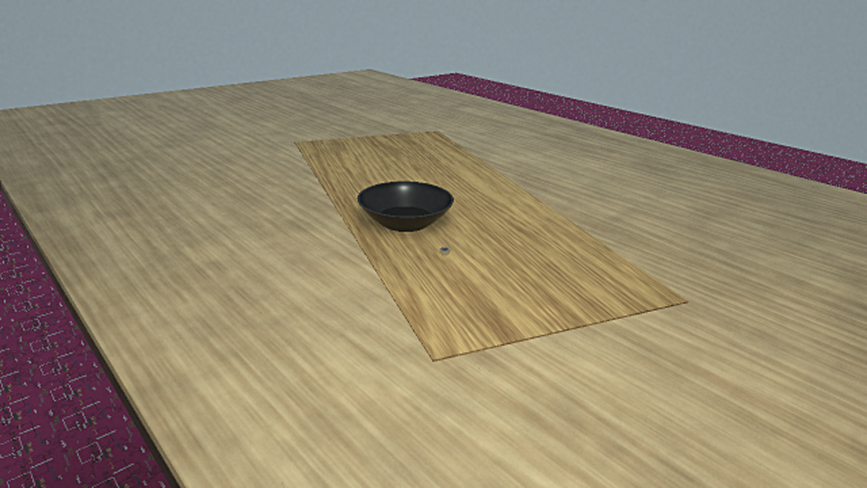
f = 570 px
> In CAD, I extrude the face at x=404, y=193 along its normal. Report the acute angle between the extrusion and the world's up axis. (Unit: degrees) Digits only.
49
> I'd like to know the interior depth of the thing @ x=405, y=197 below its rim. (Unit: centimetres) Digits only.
2.5
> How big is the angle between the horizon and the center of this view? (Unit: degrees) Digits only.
27
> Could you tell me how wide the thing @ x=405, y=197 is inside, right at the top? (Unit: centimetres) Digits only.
10.7
